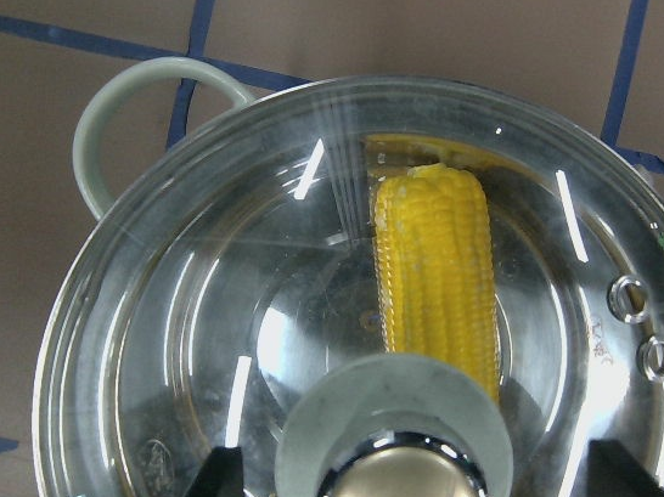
Query: In the wrist camera image, what side-to-side and up-down translation aligns the tool tip with the knob at [399, 444]? Tell me briefly.
Result: That's 5 mm to the left and 14 mm up.
Query: Give the two-axis move, ignoring depth, that centers the gripper on the corn at [434, 275]. Tell me briefly.
Result: Jog 15 mm to the right and 39 mm up.
Query: If the end effector travels 100 mm straight along where it's pointed, does it stop short of the corn at [434, 275]? (Y/N)
Result: N
